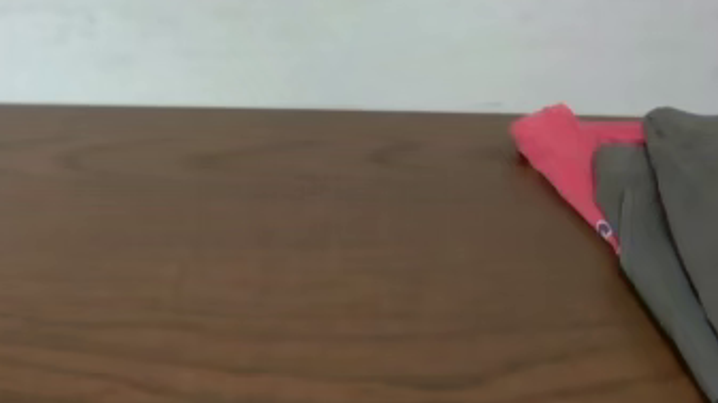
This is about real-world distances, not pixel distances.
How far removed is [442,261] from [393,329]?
0.070 metres

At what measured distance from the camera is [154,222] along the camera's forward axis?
0.454m

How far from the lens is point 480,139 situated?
1.864 feet

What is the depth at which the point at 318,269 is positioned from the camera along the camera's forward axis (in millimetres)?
415

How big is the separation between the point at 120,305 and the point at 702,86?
50.1 centimetres

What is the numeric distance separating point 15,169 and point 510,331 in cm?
37.7

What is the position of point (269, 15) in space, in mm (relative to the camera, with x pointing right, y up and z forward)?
(-73, 151, 564)

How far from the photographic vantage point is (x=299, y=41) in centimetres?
57.4

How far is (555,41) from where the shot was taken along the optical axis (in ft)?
1.880

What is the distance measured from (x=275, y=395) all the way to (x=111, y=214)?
0.201m

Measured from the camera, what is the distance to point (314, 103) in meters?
0.603

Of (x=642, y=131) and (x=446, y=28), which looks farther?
(x=446, y=28)

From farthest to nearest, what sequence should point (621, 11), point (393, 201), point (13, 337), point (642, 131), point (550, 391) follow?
point (621, 11) > point (642, 131) > point (393, 201) > point (13, 337) > point (550, 391)

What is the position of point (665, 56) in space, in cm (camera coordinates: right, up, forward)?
(25.7, 12.1, 57.9)

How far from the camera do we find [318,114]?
600mm

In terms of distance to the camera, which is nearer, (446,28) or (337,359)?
(337,359)

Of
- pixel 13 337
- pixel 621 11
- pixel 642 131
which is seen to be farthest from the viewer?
pixel 621 11

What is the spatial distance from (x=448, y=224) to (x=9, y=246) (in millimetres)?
279

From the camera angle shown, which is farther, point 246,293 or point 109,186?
point 109,186

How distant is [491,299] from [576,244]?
3.35 inches

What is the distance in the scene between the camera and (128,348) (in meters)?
0.353

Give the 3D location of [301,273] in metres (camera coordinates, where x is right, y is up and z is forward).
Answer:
(-0.034, -0.043, 0.411)

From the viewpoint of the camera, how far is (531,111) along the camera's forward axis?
60.8 cm
